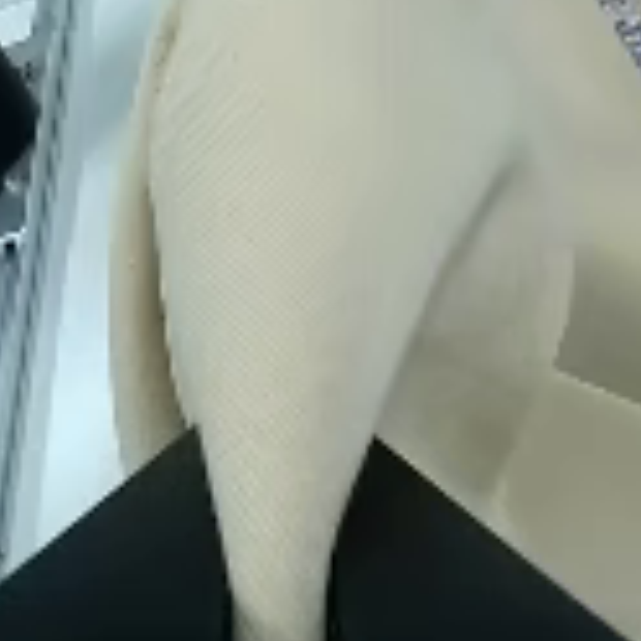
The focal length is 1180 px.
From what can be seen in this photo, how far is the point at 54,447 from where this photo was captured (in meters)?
0.510

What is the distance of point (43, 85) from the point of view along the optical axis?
714mm

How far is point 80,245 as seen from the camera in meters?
0.603

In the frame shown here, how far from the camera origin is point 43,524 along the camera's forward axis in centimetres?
48.2

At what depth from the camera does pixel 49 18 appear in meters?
0.777

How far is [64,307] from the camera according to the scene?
573 millimetres

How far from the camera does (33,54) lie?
752 mm

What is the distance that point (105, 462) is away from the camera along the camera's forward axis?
493 mm

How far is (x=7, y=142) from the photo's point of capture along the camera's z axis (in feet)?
2.148
